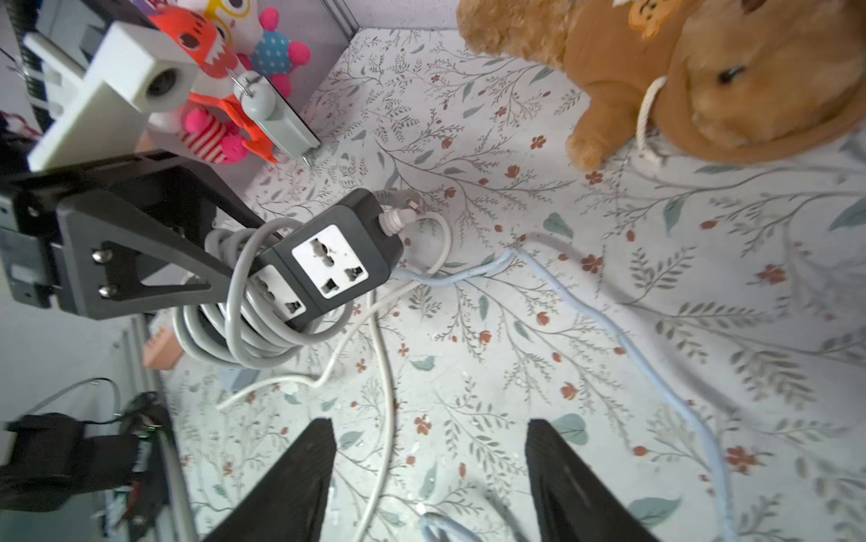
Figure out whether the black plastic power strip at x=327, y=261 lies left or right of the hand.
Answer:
Compared with the jaws, the black plastic power strip at x=327, y=261 is off to the left.
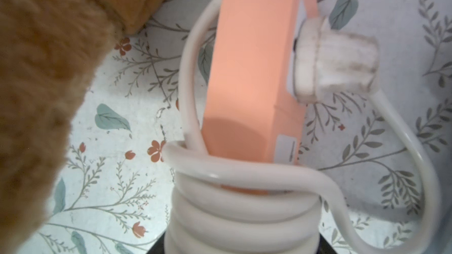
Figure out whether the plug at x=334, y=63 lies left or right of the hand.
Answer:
Compared with the jaws, the plug at x=334, y=63 is off to the right.
